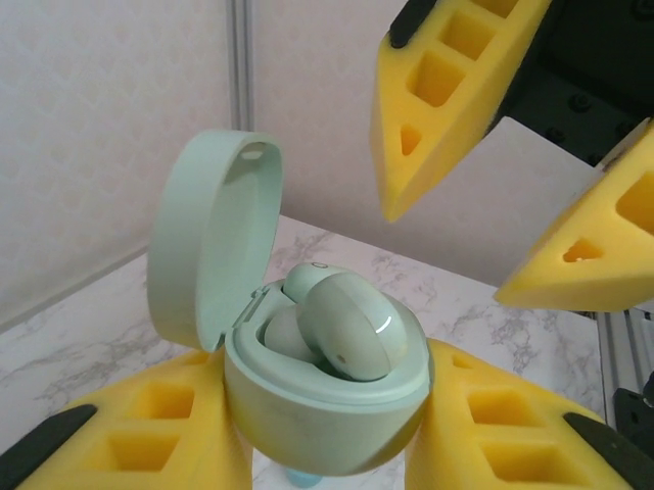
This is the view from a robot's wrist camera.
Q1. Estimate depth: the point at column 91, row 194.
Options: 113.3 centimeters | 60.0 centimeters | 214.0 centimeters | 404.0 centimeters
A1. 60.0 centimeters

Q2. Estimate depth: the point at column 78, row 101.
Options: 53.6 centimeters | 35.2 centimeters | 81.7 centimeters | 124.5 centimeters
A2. 53.6 centimeters

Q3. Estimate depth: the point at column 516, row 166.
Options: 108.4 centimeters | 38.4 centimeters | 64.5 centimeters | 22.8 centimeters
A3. 64.5 centimeters

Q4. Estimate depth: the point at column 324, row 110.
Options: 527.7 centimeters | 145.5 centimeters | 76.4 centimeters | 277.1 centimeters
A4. 76.4 centimeters

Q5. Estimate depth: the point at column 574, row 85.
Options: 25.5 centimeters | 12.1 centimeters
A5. 12.1 centimeters

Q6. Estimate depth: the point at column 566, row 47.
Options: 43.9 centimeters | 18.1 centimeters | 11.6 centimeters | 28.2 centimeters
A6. 11.6 centimeters

